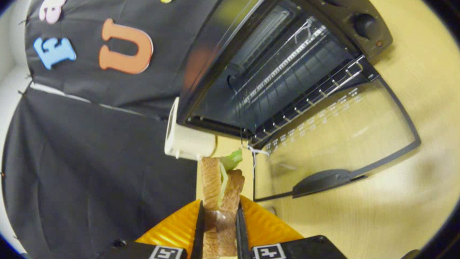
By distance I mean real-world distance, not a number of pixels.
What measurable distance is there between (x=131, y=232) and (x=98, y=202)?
24.0 centimetres

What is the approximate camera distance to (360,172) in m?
0.17

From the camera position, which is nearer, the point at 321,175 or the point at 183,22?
the point at 321,175

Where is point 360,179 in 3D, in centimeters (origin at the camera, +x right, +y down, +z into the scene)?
(17.2, 7.4, 17.0)

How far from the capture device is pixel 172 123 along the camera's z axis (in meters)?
0.53

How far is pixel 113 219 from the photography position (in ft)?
1.98

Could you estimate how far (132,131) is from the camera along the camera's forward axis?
86.9 centimetres

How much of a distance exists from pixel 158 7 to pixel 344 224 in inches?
33.28

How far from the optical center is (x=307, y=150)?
0.27 m

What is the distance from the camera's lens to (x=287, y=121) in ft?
0.92

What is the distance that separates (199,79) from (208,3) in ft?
1.65

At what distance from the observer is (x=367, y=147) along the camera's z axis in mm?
176

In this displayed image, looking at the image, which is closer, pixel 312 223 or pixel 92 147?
pixel 312 223

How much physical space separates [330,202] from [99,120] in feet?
3.52

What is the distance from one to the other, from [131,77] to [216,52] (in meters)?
0.71

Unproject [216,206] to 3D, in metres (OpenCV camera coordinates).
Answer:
(-0.010, 0.067, 0.119)

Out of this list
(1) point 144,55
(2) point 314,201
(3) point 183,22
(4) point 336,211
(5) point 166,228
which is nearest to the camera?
(5) point 166,228

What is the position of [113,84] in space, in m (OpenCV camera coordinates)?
(-0.592, -0.268, 0.720)

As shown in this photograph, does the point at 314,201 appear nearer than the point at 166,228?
No

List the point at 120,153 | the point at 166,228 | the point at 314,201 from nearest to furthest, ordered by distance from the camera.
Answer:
the point at 166,228 → the point at 314,201 → the point at 120,153

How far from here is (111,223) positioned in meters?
0.58

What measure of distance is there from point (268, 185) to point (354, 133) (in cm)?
20.0

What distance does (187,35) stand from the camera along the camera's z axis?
0.57 m
